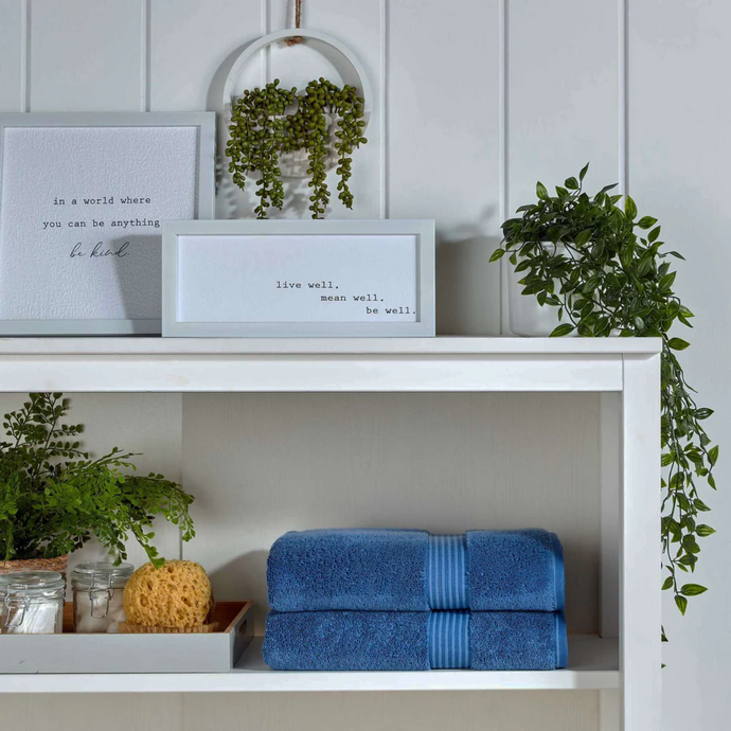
0.75 m: is the natural sponge at [168, 595] farther than that from the camera? Return a boolean.
=> true
Along the viewing direction, how far away is the small glass jar at [99, 595], in metres?
=> about 1.47 m
What's the camera's distance to the hanging string of pearls plant, in metres?
=> about 1.55 m
Compute the depth of the white plant pot in camera coordinates. [metres]
=> about 1.49 m
Can you tell how far the white oval hoop hanger at [331, 55] is from the camera, in metres?
=> about 1.59 m
Depth estimate for the folded blue towel at [414, 641], please. [metres]
=> about 1.39 m
What distance separates the spot at [574, 79] from the camera, in metres?
=> about 1.60 m
